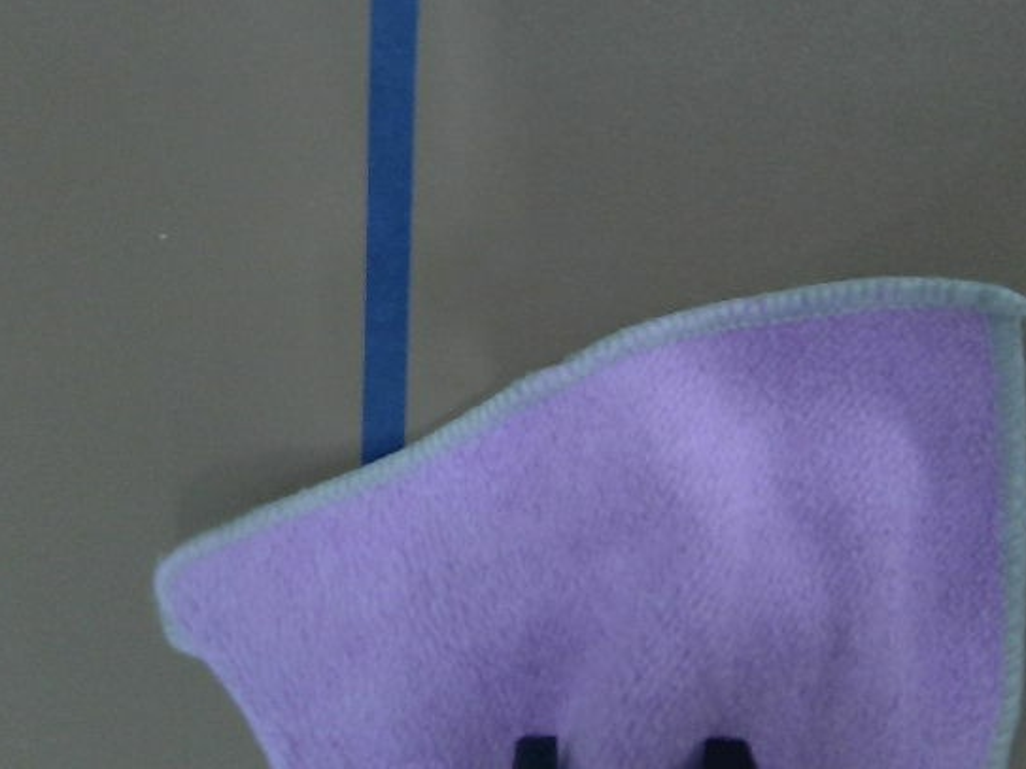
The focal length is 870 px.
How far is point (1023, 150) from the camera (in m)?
0.154
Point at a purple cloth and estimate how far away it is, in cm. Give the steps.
Position in the image: (741, 522)
Edges: (235, 523), (1025, 523)
Apparent span = 1025 - 235 = 790 px
True span ~ 16.6 cm
Distance from the camera = focal length * true span / apparent span = 870 * 16.6 / 790 = 18.3 cm
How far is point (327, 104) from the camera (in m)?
0.180
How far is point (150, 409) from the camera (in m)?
0.205
